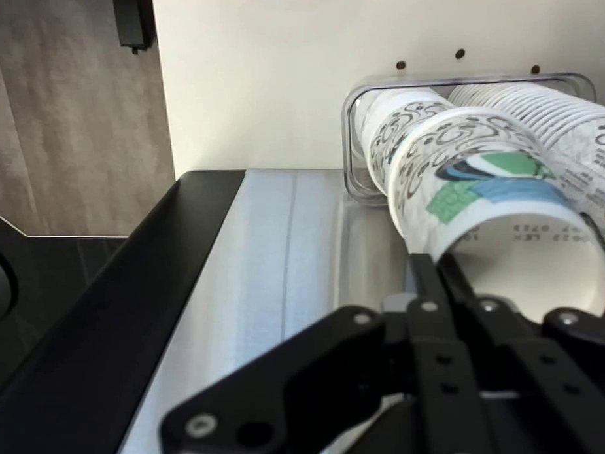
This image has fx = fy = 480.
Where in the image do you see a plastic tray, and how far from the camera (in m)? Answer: (349, 144), 0.42 m
